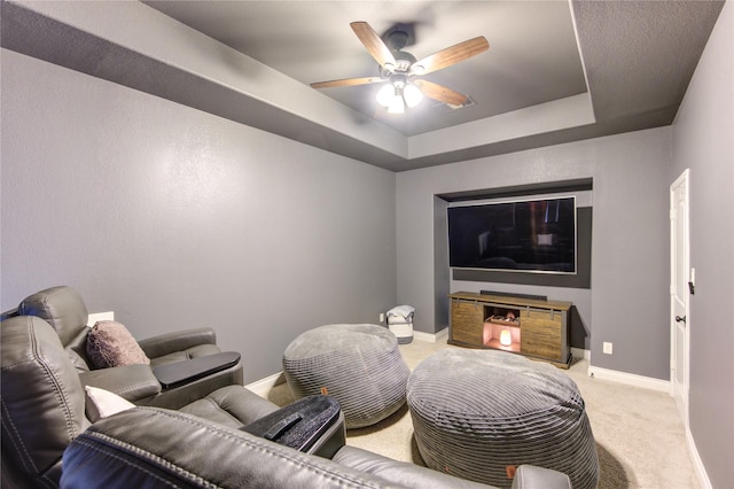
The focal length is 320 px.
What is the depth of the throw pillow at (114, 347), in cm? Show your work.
Endpoints: (88, 359), (150, 359)
Actual span ≈ 34.2 cm
Span in pixels = 150 - 88 = 62 px
Distance = focal length · actual span / span in pixels = 320 · 34.2 / 62 = 176.5 cm
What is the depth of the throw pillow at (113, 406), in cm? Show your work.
Endpoints: (85, 406), (135, 406)
Actual span ≈ 17.6 cm
Span in pixels = 135 - 85 = 50 px
Distance = focal length · actual span / span in pixels = 320 · 17.6 / 50 = 112.6 cm
